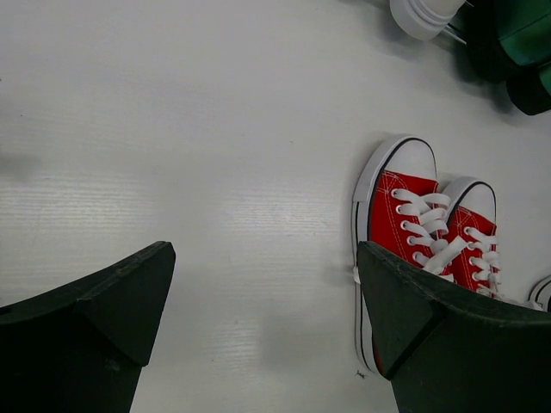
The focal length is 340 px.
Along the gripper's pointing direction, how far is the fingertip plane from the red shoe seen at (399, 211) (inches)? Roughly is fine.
5 inches
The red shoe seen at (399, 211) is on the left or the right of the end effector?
right
